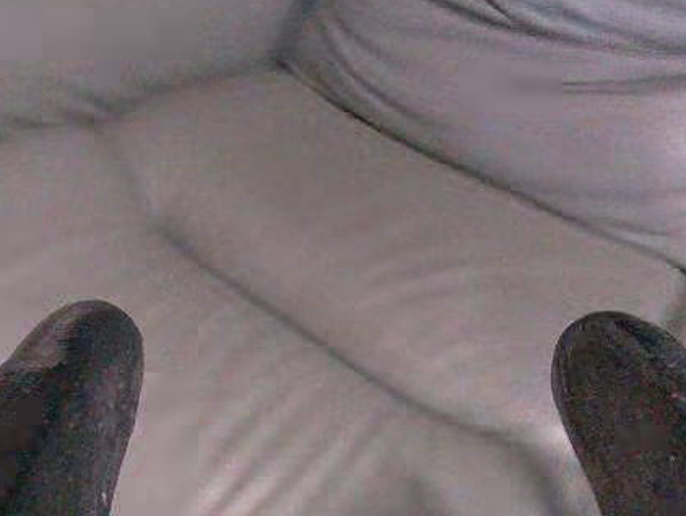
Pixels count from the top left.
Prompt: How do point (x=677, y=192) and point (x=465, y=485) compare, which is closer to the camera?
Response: Closer: point (x=465, y=485)

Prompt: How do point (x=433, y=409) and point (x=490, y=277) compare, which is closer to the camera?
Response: Closer: point (x=433, y=409)

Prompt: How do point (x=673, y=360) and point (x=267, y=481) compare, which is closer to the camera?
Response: Closer: point (x=673, y=360)

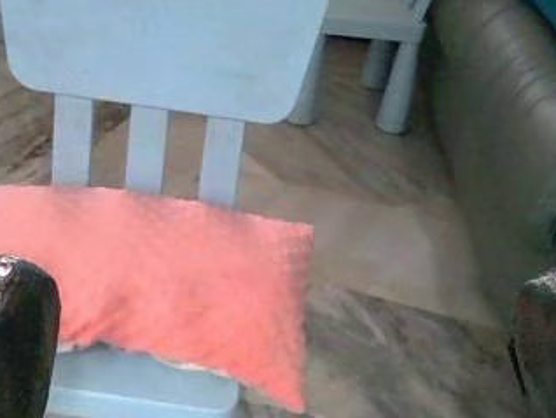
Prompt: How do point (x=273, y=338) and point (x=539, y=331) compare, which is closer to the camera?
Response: Closer: point (x=539, y=331)

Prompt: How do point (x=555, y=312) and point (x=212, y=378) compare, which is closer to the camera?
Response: Closer: point (x=555, y=312)

